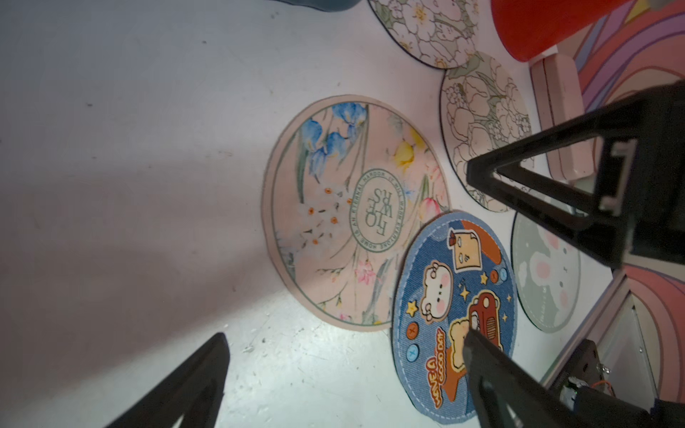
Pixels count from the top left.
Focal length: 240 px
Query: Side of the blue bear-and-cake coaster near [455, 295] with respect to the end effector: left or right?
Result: For alignment with the blue bear-and-cake coaster near [455, 295], the direction of travel is right.
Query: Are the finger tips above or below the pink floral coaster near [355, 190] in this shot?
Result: The finger tips appear below the pink floral coaster near [355, 190] in the shot.
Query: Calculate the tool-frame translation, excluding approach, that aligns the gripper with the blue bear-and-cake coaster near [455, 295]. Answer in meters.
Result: The sideways and vertical offset from the gripper's axis to the blue bear-and-cake coaster near [455, 295] is 0.108 meters right and 0.084 meters down.
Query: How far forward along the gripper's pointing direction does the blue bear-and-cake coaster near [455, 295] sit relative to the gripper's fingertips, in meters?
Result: The forward distance from the fingertips along the gripper's axis to the blue bear-and-cake coaster near [455, 295] is 0.109 meters.
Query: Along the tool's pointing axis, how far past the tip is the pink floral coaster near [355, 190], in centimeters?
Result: To be level with the pink floral coaster near [355, 190], the gripper must still advance 11.4 centimeters.
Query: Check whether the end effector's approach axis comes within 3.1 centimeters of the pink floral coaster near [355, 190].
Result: yes
